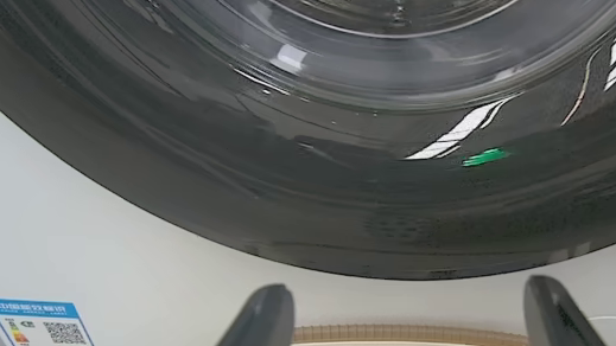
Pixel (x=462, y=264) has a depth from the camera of 13 in.
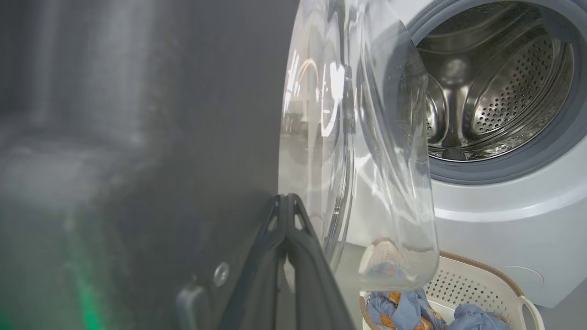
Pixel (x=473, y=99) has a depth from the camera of 24 in.
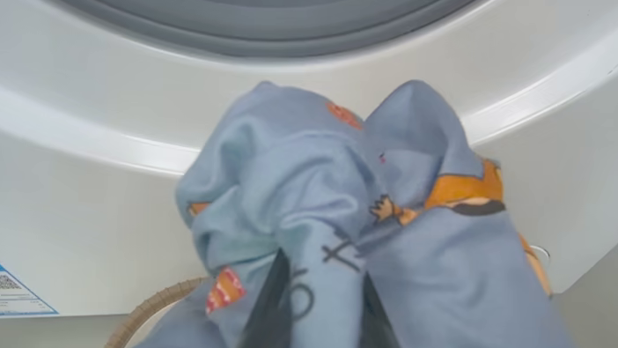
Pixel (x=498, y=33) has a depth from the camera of 9 in.
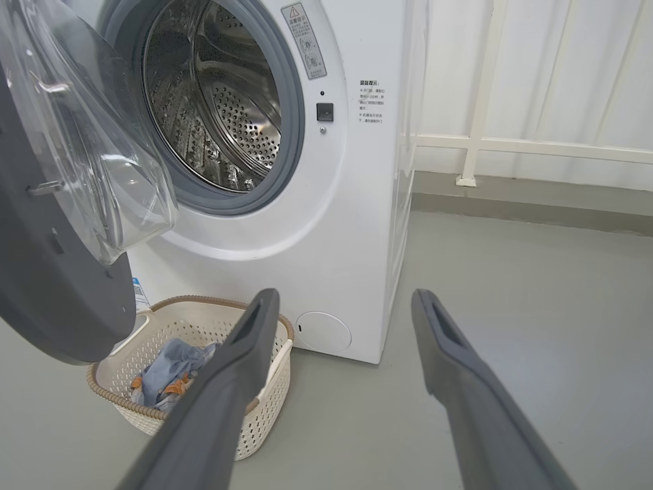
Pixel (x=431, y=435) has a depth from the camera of 20 in.
